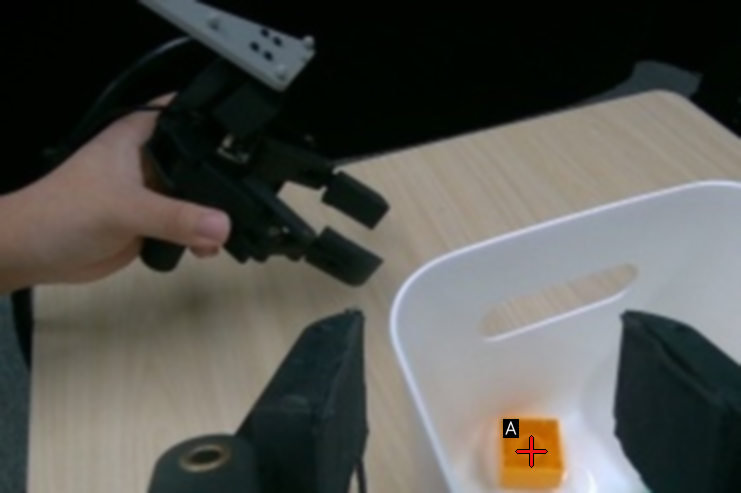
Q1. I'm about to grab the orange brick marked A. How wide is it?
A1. 3.3 cm

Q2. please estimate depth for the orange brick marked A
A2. 30.0 cm

